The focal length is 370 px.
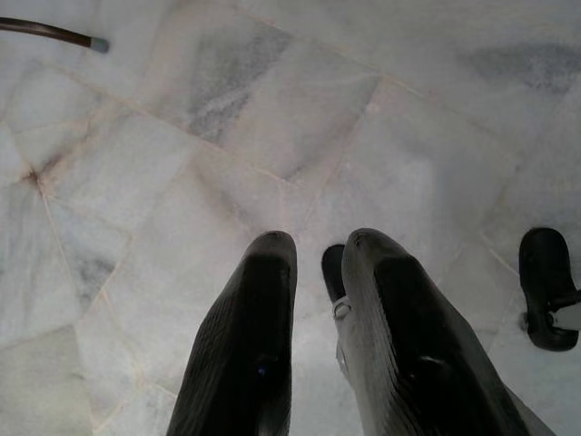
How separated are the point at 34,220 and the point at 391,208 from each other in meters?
0.740

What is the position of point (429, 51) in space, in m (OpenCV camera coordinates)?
(0.246, -0.300, 0.665)

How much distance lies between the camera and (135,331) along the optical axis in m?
0.740

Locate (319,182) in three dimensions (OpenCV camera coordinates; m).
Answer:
(0.048, -0.066, 0.687)

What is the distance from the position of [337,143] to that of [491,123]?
27.0 centimetres

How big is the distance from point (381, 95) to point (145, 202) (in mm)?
502

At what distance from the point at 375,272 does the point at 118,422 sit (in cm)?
86.3

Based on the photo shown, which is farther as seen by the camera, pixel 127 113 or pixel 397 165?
pixel 127 113

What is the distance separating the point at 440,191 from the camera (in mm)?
652

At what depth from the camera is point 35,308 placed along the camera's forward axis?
78.2 centimetres

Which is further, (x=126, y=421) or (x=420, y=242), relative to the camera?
(x=126, y=421)

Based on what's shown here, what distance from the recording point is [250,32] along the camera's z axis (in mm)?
718

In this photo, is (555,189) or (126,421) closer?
(555,189)

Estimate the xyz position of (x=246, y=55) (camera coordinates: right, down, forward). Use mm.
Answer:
(-91, -314, 717)

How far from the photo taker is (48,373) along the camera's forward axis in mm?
773

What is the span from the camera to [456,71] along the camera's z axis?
2.154 ft

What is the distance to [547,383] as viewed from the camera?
2.035ft

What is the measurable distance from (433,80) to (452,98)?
4.7cm

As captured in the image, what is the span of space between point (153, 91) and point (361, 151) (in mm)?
437

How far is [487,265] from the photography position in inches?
25.10

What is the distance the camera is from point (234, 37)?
2.370ft
